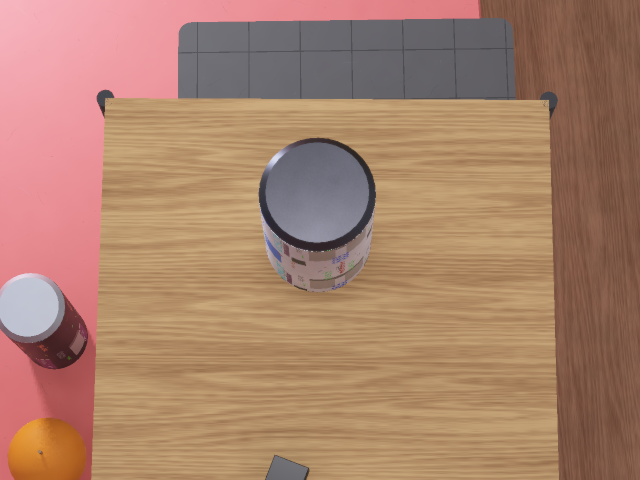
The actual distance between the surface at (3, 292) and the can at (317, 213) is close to 40.0 centimeters.
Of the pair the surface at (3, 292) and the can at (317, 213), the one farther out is the surface at (3, 292).
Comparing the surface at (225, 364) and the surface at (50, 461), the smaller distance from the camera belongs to the surface at (225, 364).
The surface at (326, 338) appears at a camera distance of 105.5 centimeters.
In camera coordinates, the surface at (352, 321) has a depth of 105.7 centimeters.
